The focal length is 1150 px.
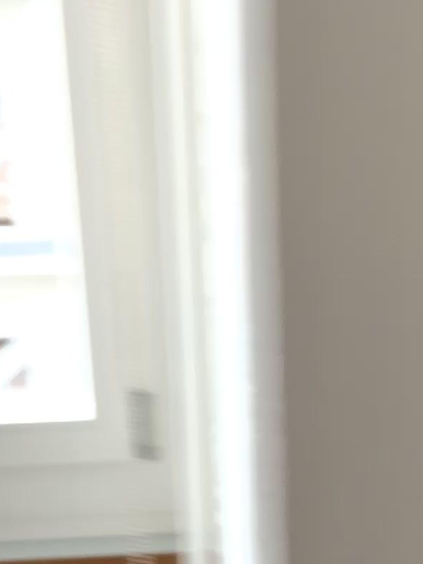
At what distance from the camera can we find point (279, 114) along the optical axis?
778mm

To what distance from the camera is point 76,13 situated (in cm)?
132

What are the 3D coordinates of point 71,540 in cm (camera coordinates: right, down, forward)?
(-18, 33, 146)

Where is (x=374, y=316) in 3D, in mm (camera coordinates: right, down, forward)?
(116, 24, 812)

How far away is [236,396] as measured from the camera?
1.08m

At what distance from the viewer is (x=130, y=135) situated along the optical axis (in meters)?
1.33

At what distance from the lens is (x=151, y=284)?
1.35 m

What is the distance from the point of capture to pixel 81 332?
4.54ft

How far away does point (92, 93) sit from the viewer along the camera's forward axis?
132 centimetres

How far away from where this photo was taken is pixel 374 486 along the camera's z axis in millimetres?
842

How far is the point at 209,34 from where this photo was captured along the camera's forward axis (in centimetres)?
127
